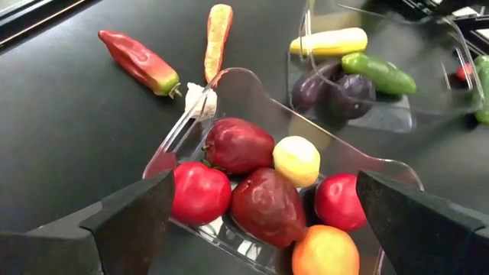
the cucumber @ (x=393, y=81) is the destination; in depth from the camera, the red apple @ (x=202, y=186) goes farther
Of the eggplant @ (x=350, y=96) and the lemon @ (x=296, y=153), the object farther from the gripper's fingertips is the eggplant.
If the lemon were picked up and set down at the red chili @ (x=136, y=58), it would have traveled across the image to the left.
